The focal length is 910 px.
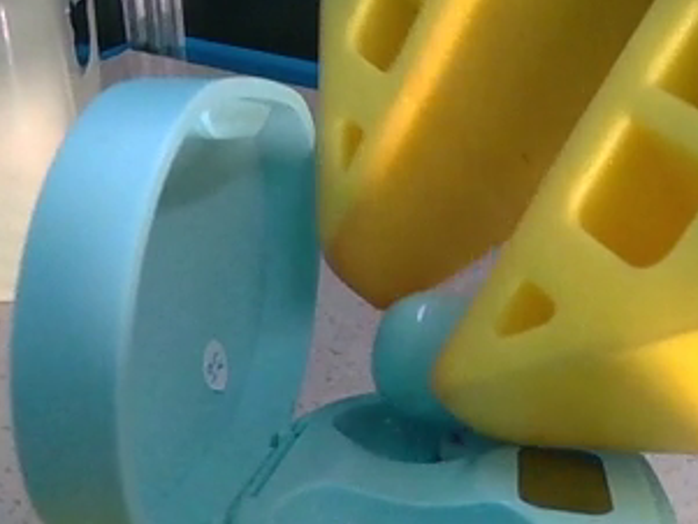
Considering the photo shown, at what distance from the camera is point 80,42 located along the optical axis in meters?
0.450

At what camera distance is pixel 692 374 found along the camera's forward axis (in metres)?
0.067

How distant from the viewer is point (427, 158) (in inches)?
3.87

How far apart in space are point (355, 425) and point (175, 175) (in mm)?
30

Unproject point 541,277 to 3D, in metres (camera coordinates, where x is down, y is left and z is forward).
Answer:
(0.001, -0.016, 0.074)

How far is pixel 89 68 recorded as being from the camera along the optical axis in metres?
0.471

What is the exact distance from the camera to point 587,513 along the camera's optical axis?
7.3 centimetres

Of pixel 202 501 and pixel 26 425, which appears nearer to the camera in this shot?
pixel 26 425

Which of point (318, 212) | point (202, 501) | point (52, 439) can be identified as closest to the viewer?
point (52, 439)

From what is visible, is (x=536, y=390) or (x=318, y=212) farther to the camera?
(x=318, y=212)

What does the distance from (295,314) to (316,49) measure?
0.717 meters

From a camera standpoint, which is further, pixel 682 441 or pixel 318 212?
pixel 318 212

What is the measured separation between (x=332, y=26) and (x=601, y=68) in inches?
1.25

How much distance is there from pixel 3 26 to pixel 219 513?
0.357 meters

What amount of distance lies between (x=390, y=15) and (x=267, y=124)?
0.070ft

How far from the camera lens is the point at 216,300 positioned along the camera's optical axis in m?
0.093

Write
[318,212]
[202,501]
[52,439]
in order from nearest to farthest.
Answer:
[52,439] < [202,501] < [318,212]

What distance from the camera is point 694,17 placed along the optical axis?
6.7cm

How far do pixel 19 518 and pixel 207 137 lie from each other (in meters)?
0.299

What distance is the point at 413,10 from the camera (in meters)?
0.103

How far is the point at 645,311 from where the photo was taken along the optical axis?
0.065m

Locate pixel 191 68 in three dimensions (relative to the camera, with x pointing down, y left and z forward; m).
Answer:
(-0.157, 0.126, 0.752)

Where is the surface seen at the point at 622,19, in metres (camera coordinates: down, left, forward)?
(-0.028, -0.031, 0.102)
